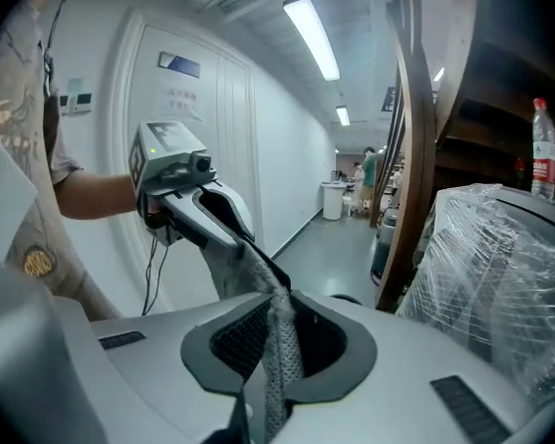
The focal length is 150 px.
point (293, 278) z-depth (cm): 156
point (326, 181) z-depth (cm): 378
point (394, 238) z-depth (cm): 89
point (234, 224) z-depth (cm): 17
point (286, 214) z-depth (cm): 203
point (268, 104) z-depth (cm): 134
